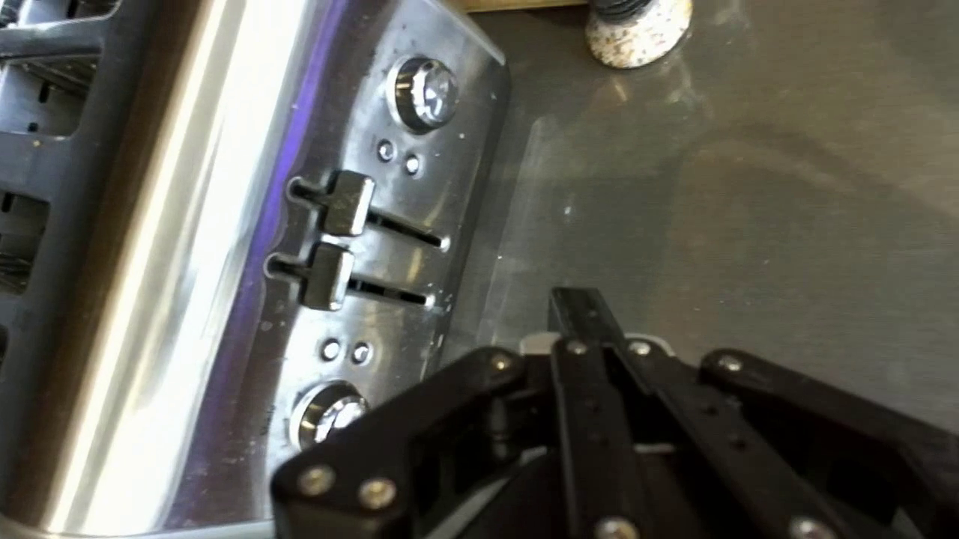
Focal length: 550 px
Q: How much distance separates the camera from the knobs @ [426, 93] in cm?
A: 27.6
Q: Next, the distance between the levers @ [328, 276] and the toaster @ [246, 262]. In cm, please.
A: 3.3
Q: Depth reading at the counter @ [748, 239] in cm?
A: 28.3
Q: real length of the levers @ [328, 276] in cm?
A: 2.9
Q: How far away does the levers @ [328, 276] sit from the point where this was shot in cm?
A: 23.9
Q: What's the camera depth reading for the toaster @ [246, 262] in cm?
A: 22.4
